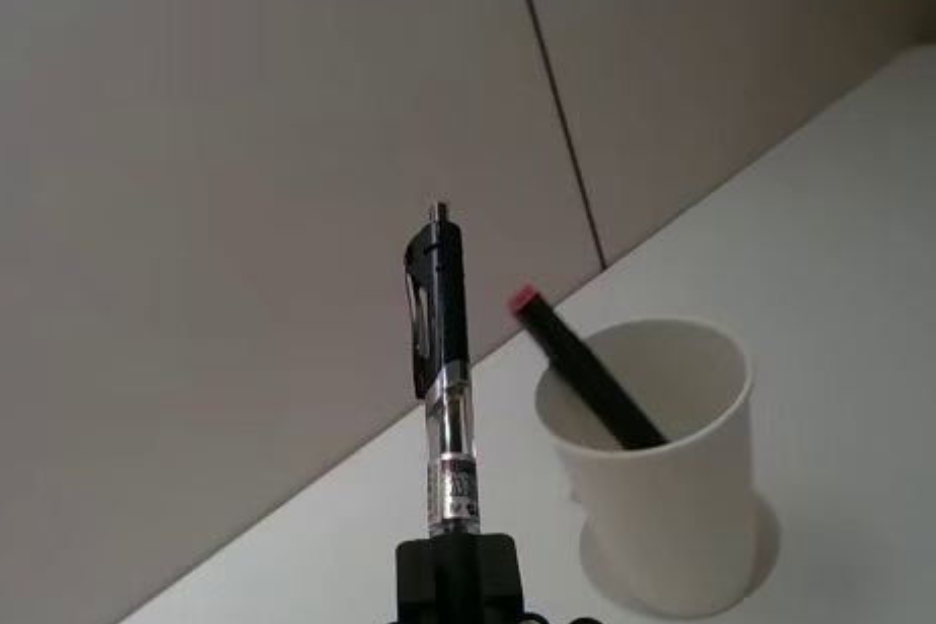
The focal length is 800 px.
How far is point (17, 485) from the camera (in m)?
0.42
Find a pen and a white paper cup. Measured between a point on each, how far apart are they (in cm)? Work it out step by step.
Pen: at (434, 254), depth ≈ 21.0 cm
White paper cup: at (669, 507), depth ≈ 30.4 cm
Difference in the image plane ≈ 12.9 cm
Depth difference = 30.4 − 21.0 = 9.4 cm
Total distance = √(difference in the image plane² + depth difference²) = √(12.9² + 9.4²) = 16.0 cm
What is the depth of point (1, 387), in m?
0.41
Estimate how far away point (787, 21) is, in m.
0.67
